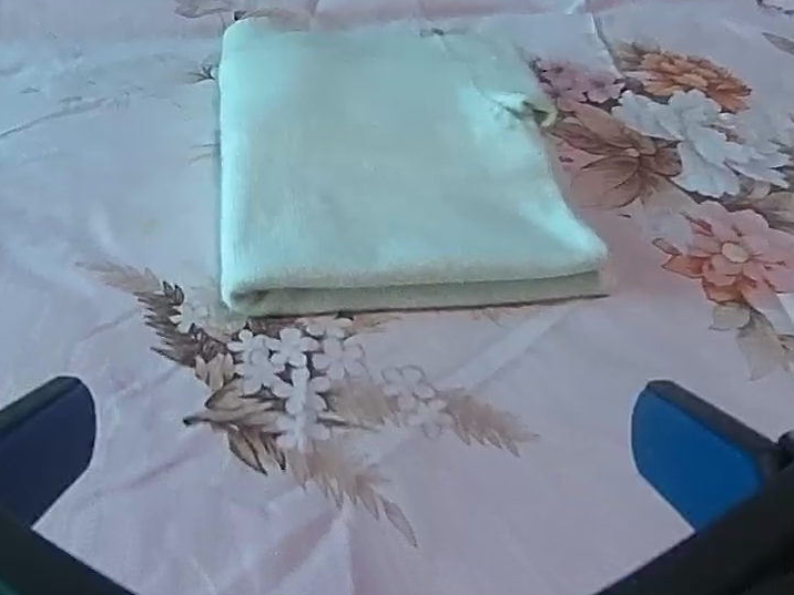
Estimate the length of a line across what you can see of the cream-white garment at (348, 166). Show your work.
Actual size ≈ 18.0 cm
Endpoints: (220, 167), (552, 165)
Size in pixels = √((552 - 220)² + (167 - 165)²) = 332 px
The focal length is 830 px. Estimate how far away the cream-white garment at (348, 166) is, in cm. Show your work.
Distance = focal length · actual size / size in pixels = 830 · 18.0 / 332 = 45.0 cm
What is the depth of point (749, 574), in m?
0.067
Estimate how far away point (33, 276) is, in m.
0.386
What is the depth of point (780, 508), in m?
0.077
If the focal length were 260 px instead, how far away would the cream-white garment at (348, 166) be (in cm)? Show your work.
Distance = focal length · actual size / size in pixels = 260 · 18.0 / 332 = 14.1 cm
